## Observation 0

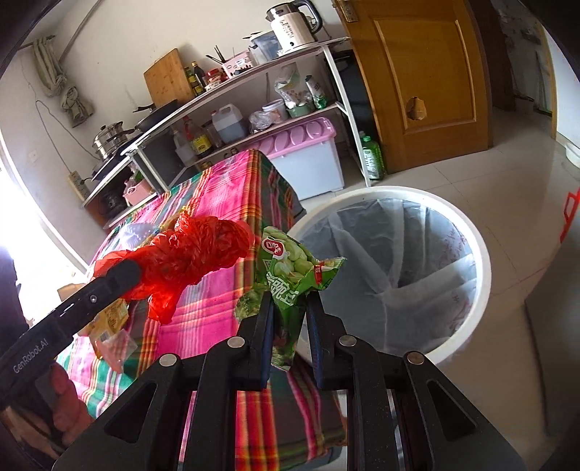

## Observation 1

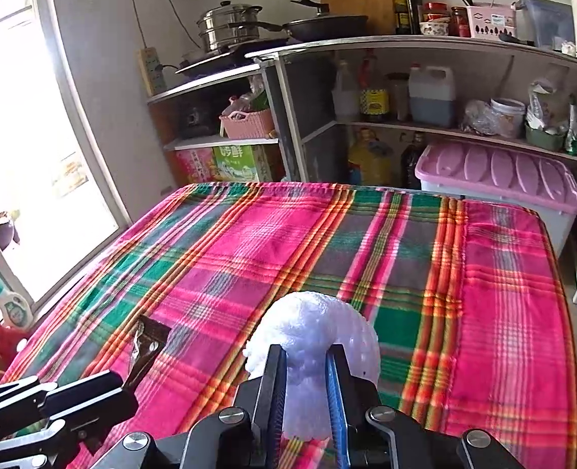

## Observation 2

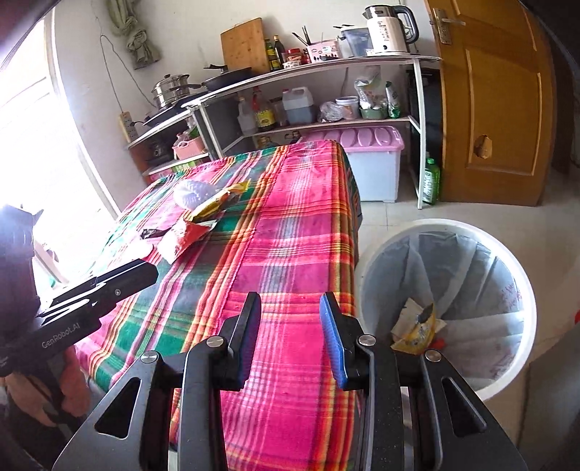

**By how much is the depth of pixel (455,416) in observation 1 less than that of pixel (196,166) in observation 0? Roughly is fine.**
114 cm.

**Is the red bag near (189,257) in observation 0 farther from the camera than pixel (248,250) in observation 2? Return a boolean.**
False

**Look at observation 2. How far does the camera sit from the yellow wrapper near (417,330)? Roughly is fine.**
23 cm.

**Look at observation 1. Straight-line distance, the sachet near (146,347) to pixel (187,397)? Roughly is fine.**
8 cm.

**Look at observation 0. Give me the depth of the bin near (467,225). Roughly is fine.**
18 cm.

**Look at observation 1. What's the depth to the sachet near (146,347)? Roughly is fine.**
16 cm.

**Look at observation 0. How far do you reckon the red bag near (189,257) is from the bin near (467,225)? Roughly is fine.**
27 cm.

